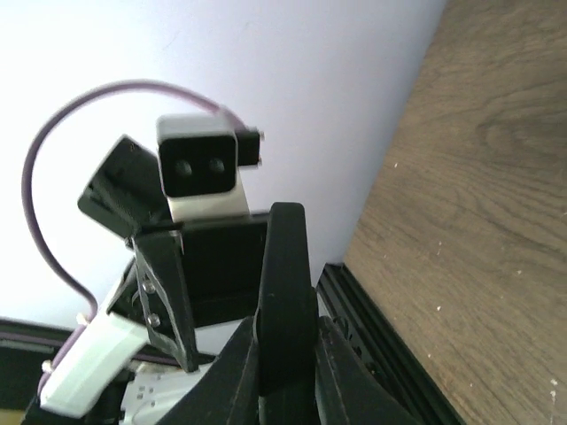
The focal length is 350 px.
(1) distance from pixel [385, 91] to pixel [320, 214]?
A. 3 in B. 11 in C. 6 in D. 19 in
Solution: B
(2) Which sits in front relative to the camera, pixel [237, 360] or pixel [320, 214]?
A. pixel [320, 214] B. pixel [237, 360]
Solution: B
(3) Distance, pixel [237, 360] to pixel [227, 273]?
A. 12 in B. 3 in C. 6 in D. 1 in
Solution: C
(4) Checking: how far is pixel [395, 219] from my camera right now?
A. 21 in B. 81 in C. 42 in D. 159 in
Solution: A
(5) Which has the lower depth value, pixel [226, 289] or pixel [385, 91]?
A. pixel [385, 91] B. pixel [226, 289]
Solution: B
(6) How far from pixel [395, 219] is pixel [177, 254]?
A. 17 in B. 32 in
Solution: A
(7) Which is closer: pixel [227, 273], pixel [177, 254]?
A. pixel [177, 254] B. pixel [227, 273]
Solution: A
